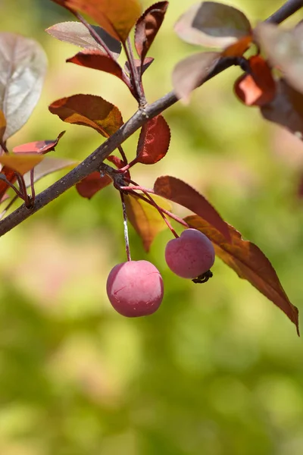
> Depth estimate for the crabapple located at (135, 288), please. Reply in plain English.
I'd estimate 29.7 cm.
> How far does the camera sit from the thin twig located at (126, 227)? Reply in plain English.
Depth: 31.1 cm.
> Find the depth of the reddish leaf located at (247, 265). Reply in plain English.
Estimated at 29.8 cm.
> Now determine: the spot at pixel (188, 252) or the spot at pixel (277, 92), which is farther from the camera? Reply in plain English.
The spot at pixel (188, 252) is further.
